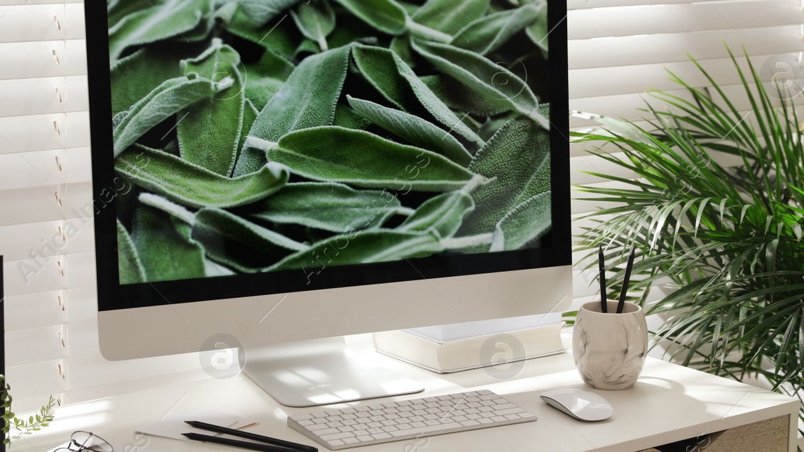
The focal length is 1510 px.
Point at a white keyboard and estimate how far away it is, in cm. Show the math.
Position in the image: (406, 420)
Edge pixels: (294, 428), (534, 415)
Apparent size = sqrt((534 - 294)**2 + (428 - 415)**2) = 240 px
True size ~ 26.9 cm
Distance = focal length * true size / apparent size = 1510 * 26.9 / 240 = 169.2 cm
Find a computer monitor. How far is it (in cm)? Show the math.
Position in the image: (326, 160)
Edge pixels: (94, 197), (565, 123)
Apparent size = sqrt((565 - 94)**2 + (197 - 123)**2) = 477 px
True size ~ 56.2 cm
Distance = focal length * true size / apparent size = 1510 * 56.2 / 477 = 177.9 cm
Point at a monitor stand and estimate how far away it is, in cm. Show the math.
Position in the image: (322, 375)
Edge pixels: (243, 366), (423, 386)
Apparent size = sqrt((423 - 243)**2 + (386 - 366)**2) = 181 px
True size ~ 22.0 cm
Distance = focal length * true size / apparent size = 1510 * 22.0 / 181 = 183.5 cm
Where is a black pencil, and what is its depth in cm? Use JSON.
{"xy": [254, 446], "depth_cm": 162.2}
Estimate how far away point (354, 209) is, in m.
1.793
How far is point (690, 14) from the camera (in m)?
2.415
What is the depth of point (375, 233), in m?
1.804
